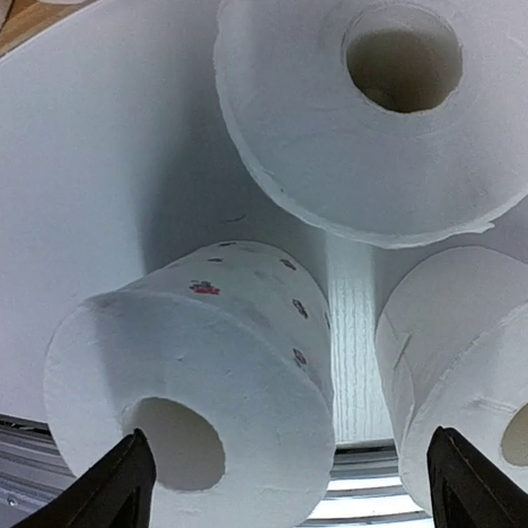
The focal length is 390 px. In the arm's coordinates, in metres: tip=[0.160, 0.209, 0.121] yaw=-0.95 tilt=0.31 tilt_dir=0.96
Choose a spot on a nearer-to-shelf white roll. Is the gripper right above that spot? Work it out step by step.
Nearer-to-shelf white roll: at (395, 115)
Going straight down, the gripper lands at: (293, 426)
Offset right in the picture: about 0.028 m
Offset up in the picture: about 0.089 m
Picture right, in the arm's axes = (cos(yaw), sin(yaw)) = (cos(-0.95), sin(-0.95)) = (0.582, -0.813)
Picture up, in the arm's axes = (-sin(yaw), cos(yaw)) = (0.813, 0.582)
Move = offset right * picture right + offset up * picture up = 0.028 * (0.582, -0.813) + 0.089 * (0.813, 0.582) = (0.089, 0.029) m
Goal = tip + move = (0.160, 0.209) + (0.089, 0.029) = (0.249, 0.238) m
Distance to move = sqrt(0.089^2 + 0.029^2) = 0.094 m
Lined up (within 0.02 m)? 0.094 >= 0.02, so no
